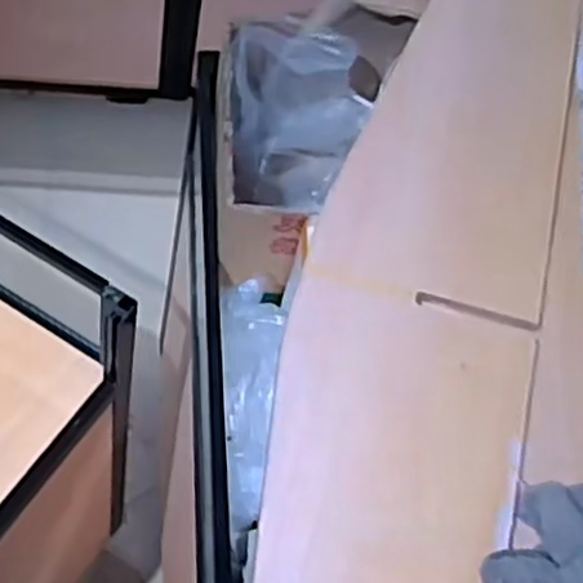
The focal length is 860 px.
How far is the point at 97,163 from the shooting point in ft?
6.934

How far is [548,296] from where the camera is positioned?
0.836 metres

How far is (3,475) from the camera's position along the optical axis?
2.990ft

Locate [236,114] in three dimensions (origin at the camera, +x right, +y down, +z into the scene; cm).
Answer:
(-6.6, -20.1, 101.6)

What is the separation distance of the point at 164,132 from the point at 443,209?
4.451 ft

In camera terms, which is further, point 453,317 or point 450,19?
point 450,19

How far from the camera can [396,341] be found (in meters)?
0.764

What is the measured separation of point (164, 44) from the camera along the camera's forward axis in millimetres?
2010

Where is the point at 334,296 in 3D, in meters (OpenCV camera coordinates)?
(0.035, 0.006, 0.776)

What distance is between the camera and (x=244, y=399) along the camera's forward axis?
2.819ft

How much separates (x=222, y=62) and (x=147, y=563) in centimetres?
96.1

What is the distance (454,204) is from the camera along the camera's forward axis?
2.864ft

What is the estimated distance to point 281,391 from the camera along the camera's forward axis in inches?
28.23

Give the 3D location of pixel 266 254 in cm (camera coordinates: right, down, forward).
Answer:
(-2.9, -3.8, 94.1)

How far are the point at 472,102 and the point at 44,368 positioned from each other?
54.5 cm

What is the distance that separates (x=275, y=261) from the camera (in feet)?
3.096

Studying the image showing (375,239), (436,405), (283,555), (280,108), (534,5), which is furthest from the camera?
(280,108)

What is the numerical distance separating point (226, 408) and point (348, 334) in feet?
0.577

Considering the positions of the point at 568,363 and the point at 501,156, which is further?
the point at 501,156

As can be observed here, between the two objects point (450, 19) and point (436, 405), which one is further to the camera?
point (450, 19)

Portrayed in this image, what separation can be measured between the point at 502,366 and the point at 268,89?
0.513 m

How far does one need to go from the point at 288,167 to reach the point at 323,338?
419 mm

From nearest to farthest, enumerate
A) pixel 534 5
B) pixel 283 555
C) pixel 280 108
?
pixel 283 555
pixel 534 5
pixel 280 108
